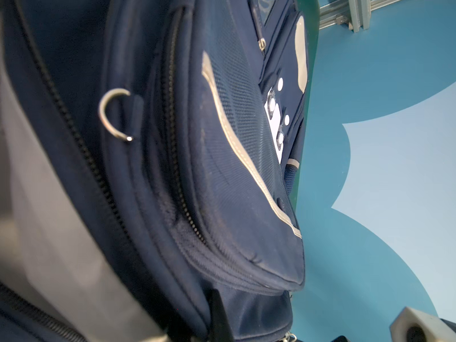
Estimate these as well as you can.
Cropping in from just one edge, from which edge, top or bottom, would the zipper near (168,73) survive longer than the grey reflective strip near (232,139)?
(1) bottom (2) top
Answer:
1
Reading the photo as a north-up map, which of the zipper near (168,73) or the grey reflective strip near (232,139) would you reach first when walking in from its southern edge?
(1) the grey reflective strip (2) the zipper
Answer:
1
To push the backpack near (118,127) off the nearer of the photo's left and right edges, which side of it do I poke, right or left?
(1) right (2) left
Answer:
1
